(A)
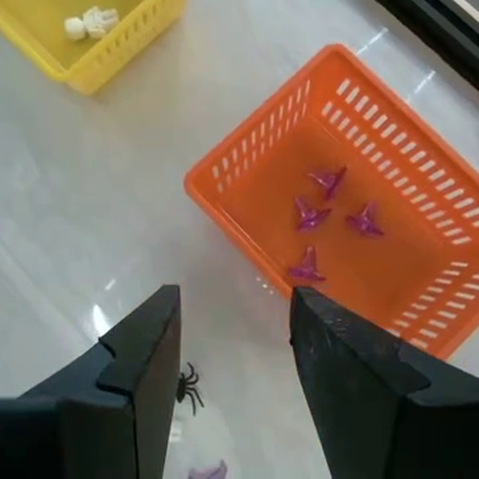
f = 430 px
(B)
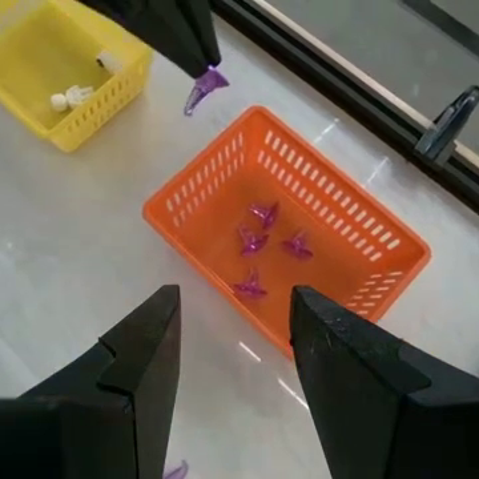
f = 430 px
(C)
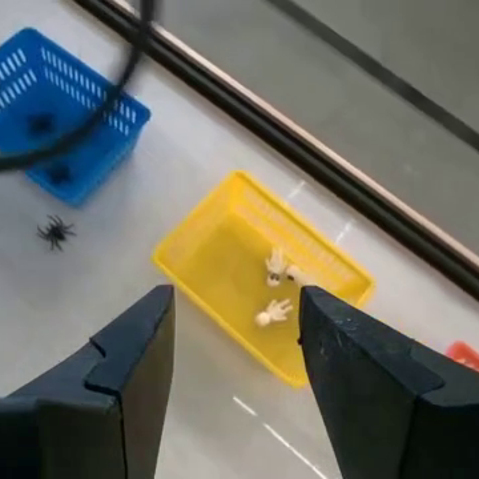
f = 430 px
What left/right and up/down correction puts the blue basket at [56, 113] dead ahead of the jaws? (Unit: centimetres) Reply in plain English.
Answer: Needs 16.2 centimetres to the left and 2.0 centimetres up to point at the blue basket at [56, 113].
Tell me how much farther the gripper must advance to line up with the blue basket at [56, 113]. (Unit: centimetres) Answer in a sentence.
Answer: The blue basket at [56, 113] is 35.4 centimetres ahead.
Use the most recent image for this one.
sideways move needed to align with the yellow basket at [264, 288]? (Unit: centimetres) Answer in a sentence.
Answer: My estimate is 4.1 centimetres to the right.
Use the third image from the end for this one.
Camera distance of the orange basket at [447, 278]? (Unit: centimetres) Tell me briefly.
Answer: Close to 25.0 centimetres.
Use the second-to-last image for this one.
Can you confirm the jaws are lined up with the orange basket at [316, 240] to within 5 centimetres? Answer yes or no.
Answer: no
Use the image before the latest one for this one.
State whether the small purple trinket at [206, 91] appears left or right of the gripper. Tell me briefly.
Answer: Easy: left.
